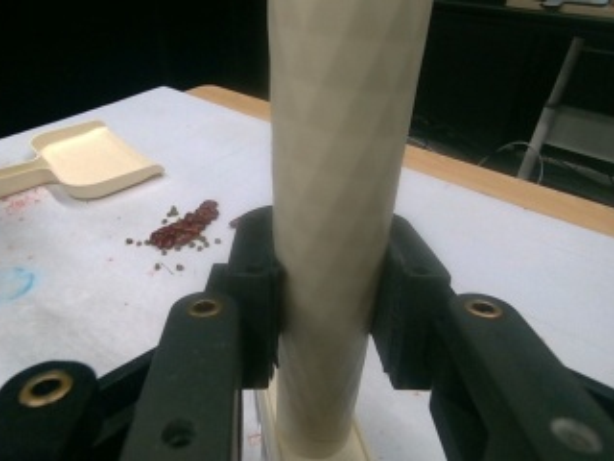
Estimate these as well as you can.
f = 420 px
the brush @ (340, 193) camera range ... 2.8 inches.
range delta point (79, 87) minus point (340, 429) ... 41.9 inches.
point (200, 148) depth (from camera) ... 20.7 inches.
farther of point (384, 241) and point (22, 110) ... Point (22, 110).
